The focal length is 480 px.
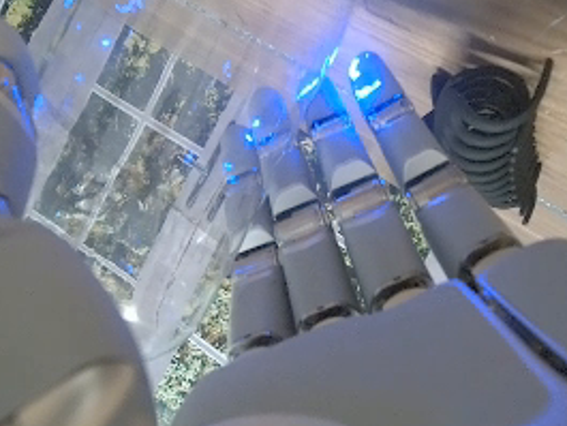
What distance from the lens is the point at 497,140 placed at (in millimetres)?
166

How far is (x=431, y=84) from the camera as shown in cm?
21.3

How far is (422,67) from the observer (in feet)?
0.715

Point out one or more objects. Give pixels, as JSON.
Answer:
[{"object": "clear bottle", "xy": [202, 63]}]

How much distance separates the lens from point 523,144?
0.563 ft

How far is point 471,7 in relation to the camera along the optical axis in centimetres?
15.4

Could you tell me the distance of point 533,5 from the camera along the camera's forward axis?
0.444ft

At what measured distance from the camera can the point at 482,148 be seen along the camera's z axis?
17.7 cm

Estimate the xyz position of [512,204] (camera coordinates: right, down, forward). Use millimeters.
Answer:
(113, -4, 228)

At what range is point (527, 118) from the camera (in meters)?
0.153

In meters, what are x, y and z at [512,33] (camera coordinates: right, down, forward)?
(0.077, -0.055, 0.154)
